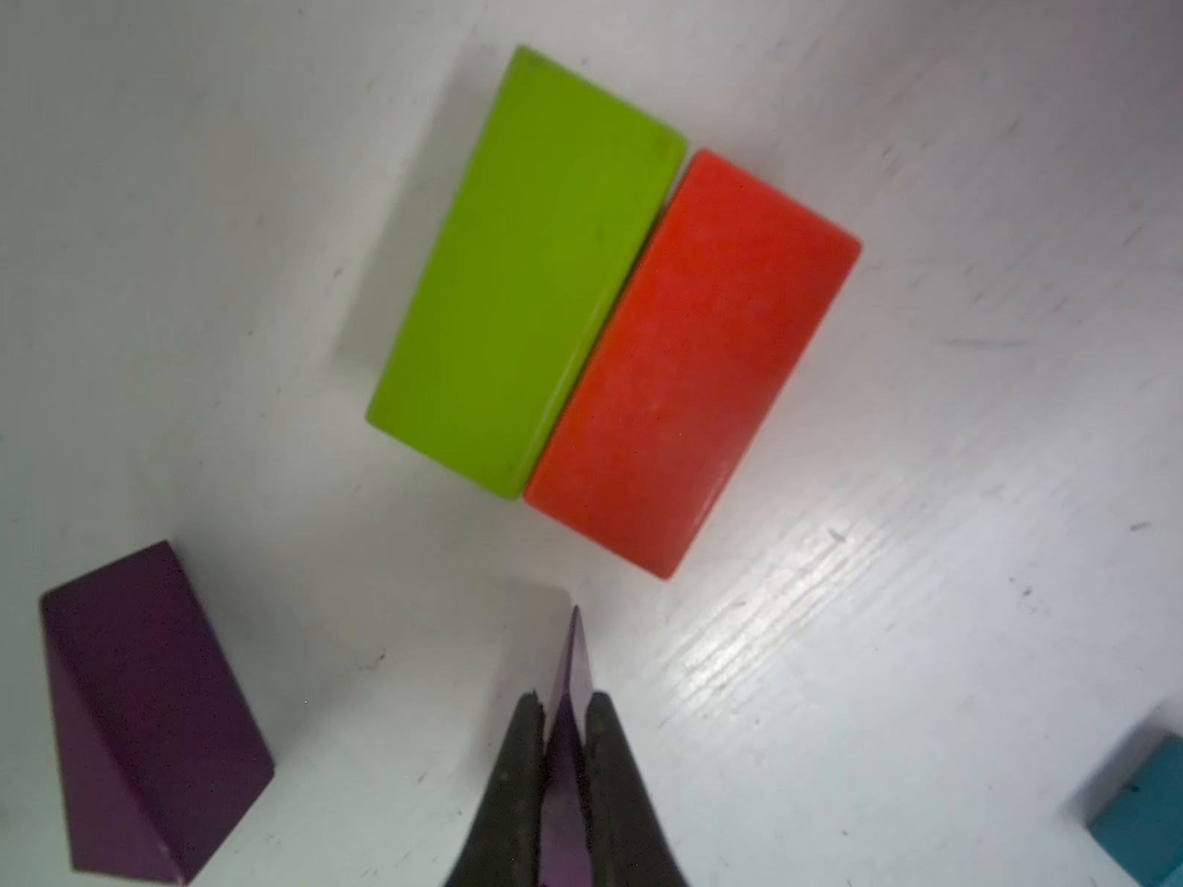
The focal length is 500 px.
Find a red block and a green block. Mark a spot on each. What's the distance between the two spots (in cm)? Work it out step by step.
Red block: at (746, 263), depth ≈ 7.6 cm
Green block: at (573, 164), depth ≈ 7.6 cm
Difference in the image plane ≈ 3.0 cm
Depth difference = 7.6 - 7.6 = 0.0 cm
Distance = sqrt(difference in the image plane^2 + depth difference^2) = sqrt(3.0^2 + 0.0^2) = 3.0 cm
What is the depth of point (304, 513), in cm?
11.9
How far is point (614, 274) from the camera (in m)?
0.077
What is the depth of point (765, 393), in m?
0.079
